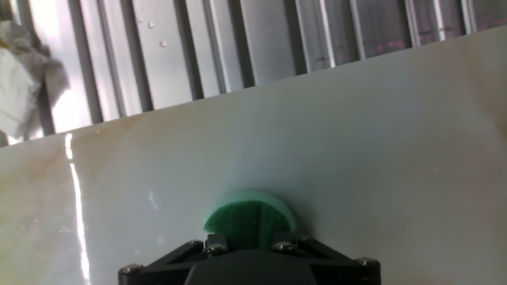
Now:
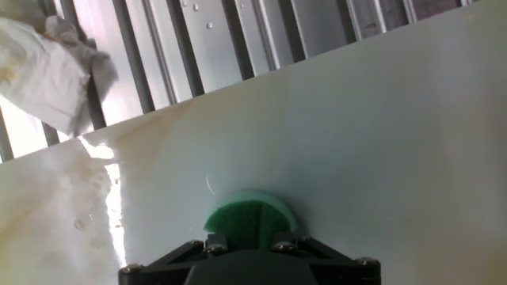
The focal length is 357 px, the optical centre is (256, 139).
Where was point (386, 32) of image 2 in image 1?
[333, 66]
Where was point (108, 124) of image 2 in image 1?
[57, 132]
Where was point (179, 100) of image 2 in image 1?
[129, 113]
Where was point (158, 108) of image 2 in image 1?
[106, 120]
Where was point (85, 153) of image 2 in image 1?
[33, 158]
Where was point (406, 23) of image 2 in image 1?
[357, 59]
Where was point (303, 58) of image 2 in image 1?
[253, 84]
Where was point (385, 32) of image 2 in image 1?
[333, 65]
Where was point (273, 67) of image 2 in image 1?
[223, 90]
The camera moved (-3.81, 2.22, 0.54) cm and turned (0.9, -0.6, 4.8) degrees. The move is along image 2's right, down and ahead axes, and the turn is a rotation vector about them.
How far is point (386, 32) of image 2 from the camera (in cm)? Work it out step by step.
In image 1: (333, 66)
Lens distortion: small
Corrected for the turn = (333, 66) rotated by (-0.9, 0.6, -4.8) degrees = (331, 65)
Disparity in x = 331 − 386 = -55 px
Pixels from centre = 331 − 256 = 75 px
Depth = (focal length × move right − pixels from centre × move ahead) ÷ disparity = (357 × (-3.81) − 75 × 0.54) ÷ (-55) = (-1360.17 − 40.5) ÷ (-55) = -1400.67 ÷ (-55) = 25.5 cm
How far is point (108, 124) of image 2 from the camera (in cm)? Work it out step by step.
In image 1: (57, 132)
Lens distortion: small
Corrected for the turn = (57, 132) rotated by (-0.9, 0.6, -4.8) degrees = (62, 154)
Disparity in x = 62 − 108 = -46 px
Pixels from centre = 62 − 256 = -194 px
Depth = (focal length × move right − pixels from centre × move ahead) ÷ disparity = (357 × (-3.81) − (-194) × 0.54) ÷ (-46) = (-1360.17 − (-104.76)) ÷ (-46) = -1255.41 ÷ (-46) = 27.3 cm
